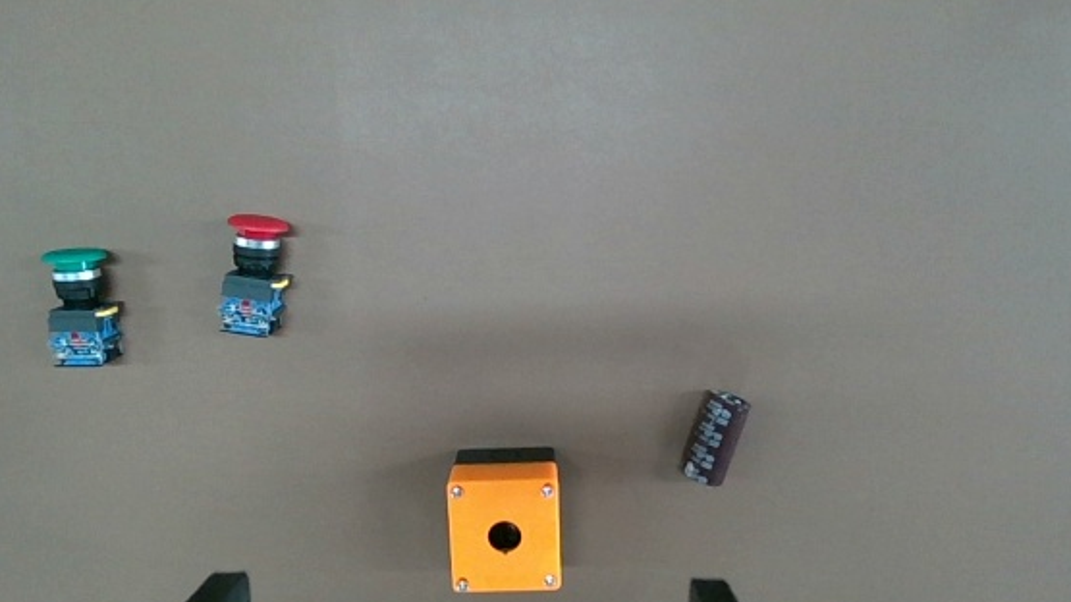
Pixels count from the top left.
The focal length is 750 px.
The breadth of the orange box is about 2.8 in.
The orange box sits 19.0 in from the camera.
